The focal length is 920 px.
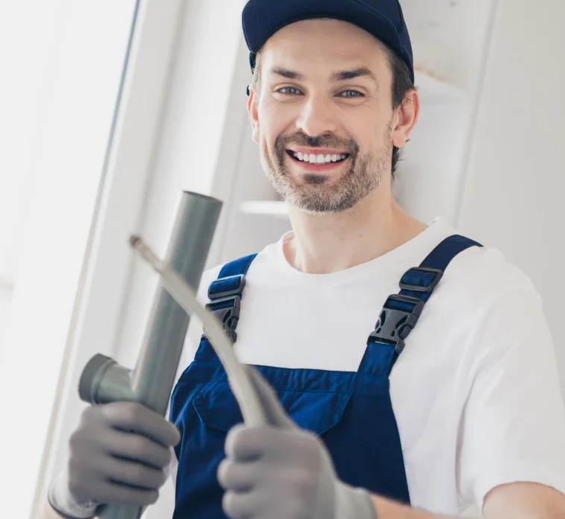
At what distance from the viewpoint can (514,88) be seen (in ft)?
6.95

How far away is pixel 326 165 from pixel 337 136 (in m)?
0.04

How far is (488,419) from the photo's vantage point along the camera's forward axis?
38.2 inches

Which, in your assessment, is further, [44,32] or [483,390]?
[44,32]

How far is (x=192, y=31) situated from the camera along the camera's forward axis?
6.41 ft

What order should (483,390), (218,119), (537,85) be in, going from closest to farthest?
(483,390)
(218,119)
(537,85)

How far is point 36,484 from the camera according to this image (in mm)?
1847

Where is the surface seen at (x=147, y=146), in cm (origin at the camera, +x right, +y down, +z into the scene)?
(-28, -24, 194)

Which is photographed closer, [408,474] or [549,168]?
[408,474]

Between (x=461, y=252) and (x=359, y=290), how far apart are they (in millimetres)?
146

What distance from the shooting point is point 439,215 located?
206cm

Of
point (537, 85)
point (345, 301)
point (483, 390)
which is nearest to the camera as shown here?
point (483, 390)

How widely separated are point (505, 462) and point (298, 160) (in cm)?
51

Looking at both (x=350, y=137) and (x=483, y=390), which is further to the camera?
(x=350, y=137)

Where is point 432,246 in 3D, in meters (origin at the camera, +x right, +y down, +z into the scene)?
(0.20, -0.02, 1.24)

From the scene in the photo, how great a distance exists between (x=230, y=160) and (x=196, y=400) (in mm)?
733

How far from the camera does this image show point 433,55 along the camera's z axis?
206cm

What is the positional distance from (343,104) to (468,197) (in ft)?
2.84

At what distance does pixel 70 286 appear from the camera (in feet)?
6.21

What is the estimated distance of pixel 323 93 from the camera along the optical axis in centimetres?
124

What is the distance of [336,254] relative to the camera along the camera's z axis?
128cm

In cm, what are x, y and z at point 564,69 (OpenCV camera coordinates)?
(68, -46, 221)

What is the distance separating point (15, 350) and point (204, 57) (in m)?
0.74
